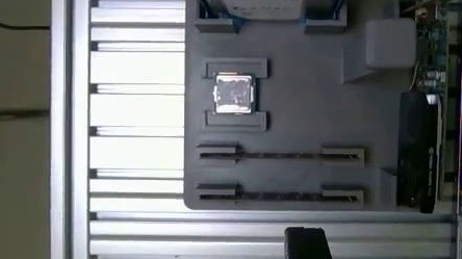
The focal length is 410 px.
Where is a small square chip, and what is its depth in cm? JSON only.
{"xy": [232, 94], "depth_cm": 35.7}
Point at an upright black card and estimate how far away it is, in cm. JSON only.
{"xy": [420, 156], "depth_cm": 30.6}
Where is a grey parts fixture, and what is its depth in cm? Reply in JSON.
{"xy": [286, 110], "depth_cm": 36.9}
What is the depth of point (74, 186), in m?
0.377
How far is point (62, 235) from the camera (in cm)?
37.3
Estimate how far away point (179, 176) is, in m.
0.377
